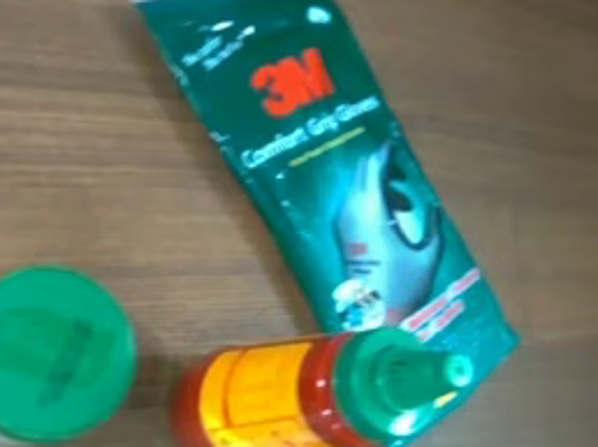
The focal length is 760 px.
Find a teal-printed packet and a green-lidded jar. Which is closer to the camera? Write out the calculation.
Teal-printed packet: at (260, 49), depth ~ 43.5 cm
Green-lidded jar: at (38, 367), depth ~ 27.8 cm
Compare the depths: 27.8 < 43.5
Closer: green-lidded jar
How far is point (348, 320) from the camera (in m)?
0.43
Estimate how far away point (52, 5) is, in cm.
39.7
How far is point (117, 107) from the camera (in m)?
0.41
